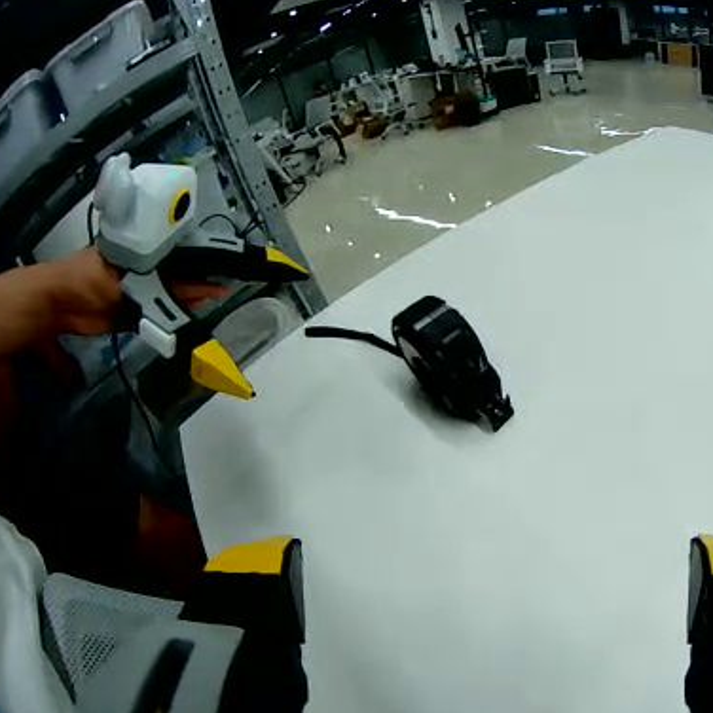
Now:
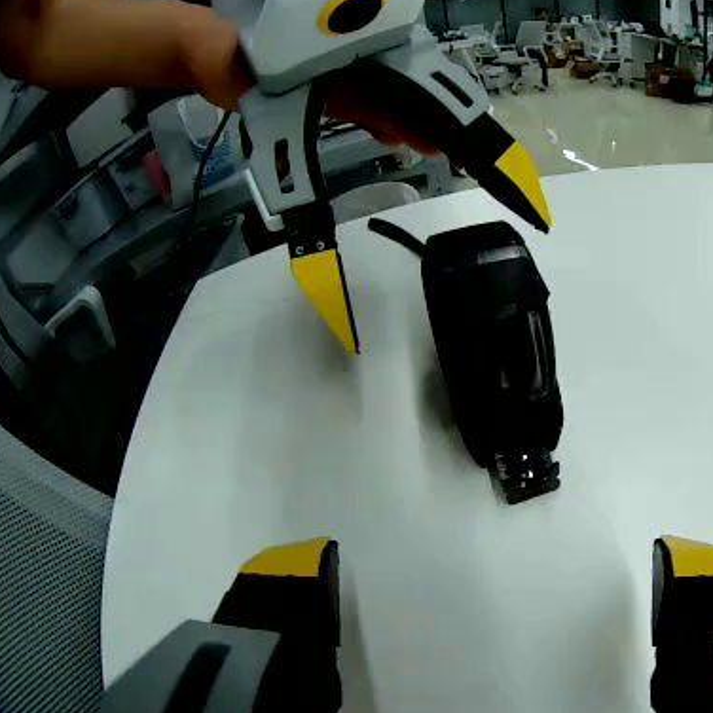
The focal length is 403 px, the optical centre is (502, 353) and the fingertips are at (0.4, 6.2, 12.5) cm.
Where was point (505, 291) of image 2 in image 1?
[449, 327]
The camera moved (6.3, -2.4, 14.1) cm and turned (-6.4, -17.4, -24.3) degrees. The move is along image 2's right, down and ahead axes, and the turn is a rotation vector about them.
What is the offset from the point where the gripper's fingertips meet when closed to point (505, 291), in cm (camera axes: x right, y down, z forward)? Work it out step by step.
Same point in image 1: (449, 327)
Lens distortion: small
Without the rotation = (449, 327) rotated by (6.4, 17.4, 24.3) degrees = (595, 288)
Parallax in x = 595 - 505 = 90 px
Pixels from centre = 595 - 502 = 93 px
Depth = (focal length * move right - pixels from centre * move ahead) / parallax = (403 * 6.3 - 93 * 14.1) / 90 = (2538.9 - 1311.3) / 90 = 1227.6 / 90 = 13.6 cm
Right of the camera = (x - centre x) * depth / focal length = (505 - 502) * 13.6 / 403 = 0.1 cm
Down from the camera = (y - centre y) * depth / focal length = (291 - 353) * 13.6 / 403 = -2.1 cm
From the fingertips = (right, down, depth) - fingertips = (0.1, -2.1, 13.6) - (0.4, 6.2, 12.5) = (-0.3, -8.3, 1.1) cm
Between the fingers? no
